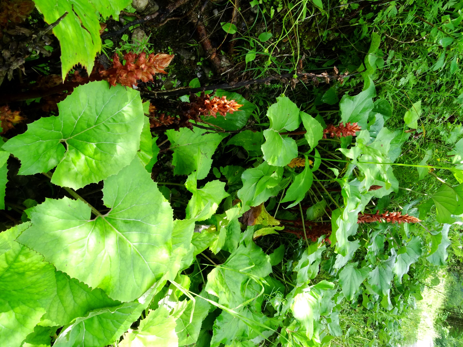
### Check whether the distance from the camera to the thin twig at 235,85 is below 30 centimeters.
no

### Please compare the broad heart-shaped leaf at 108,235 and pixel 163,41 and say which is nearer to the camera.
Closer: the broad heart-shaped leaf at 108,235

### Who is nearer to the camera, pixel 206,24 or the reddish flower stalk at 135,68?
The reddish flower stalk at 135,68 is in front.

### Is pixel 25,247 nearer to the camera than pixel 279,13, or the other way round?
Pixel 25,247 is closest.

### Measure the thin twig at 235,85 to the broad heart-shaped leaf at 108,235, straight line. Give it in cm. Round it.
I'd say 30 centimeters.

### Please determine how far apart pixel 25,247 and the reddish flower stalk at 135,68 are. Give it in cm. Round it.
24 centimeters

